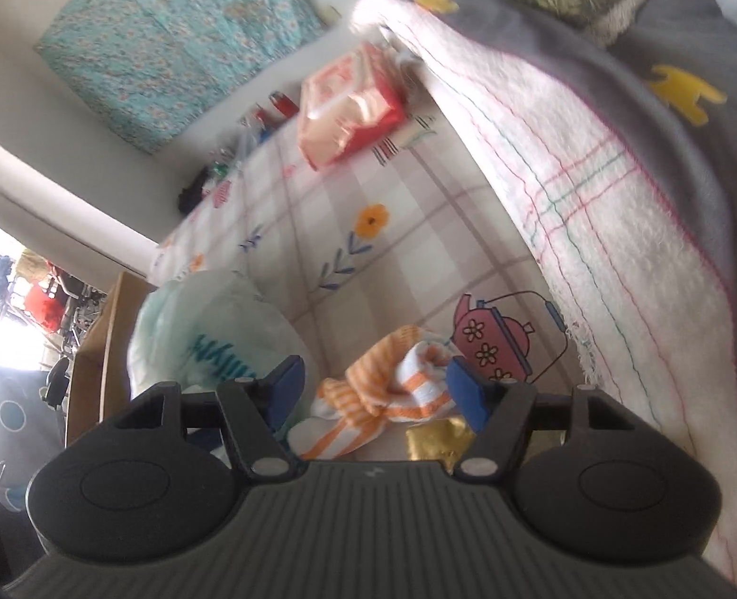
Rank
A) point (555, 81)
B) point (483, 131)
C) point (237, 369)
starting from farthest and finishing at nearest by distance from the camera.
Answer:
point (237, 369), point (483, 131), point (555, 81)

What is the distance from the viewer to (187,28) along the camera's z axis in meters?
1.16

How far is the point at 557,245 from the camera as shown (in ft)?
0.54

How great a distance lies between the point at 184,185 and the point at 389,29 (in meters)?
1.85

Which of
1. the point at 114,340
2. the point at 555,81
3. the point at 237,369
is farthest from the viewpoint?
the point at 114,340

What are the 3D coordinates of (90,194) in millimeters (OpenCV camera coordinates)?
(-1301, -468, 1229)

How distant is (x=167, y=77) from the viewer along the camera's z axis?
132.2cm

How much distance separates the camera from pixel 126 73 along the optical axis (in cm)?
121.2

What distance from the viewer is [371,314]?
0.28 m

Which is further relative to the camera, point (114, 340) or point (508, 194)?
point (114, 340)

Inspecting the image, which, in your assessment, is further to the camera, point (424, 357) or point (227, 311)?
point (227, 311)

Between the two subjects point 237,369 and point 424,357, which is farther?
point 237,369

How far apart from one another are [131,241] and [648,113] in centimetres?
189.1

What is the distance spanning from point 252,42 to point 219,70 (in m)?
0.22

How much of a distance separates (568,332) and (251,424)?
0.18m

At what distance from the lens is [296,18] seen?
1.28 metres

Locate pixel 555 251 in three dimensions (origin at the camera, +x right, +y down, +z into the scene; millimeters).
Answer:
(98, -24, 167)

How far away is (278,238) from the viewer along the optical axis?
39.8 cm

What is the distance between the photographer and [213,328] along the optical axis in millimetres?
273

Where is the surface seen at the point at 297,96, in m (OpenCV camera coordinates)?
(-0.382, -1.065, 1.637)

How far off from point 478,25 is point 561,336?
0.25 meters

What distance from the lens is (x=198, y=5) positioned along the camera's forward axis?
1087 millimetres

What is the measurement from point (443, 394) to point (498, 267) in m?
0.10
